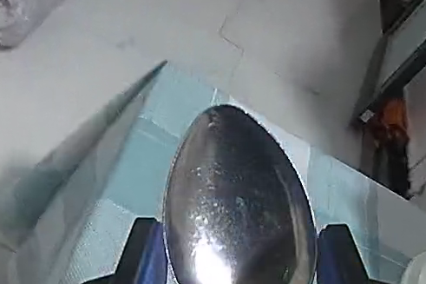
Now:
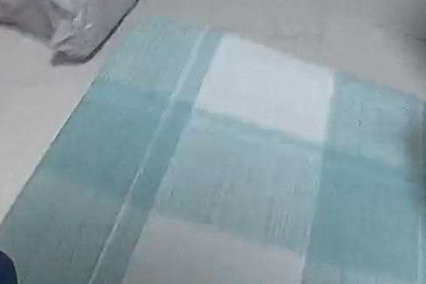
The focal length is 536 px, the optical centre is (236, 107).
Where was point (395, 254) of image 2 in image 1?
out of view
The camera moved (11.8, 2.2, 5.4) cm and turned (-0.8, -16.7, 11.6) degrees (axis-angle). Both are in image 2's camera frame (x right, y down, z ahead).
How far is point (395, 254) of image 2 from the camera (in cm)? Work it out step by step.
Match in image 1: out of view, so can't triangulate
Depth ≈ 24.9 cm
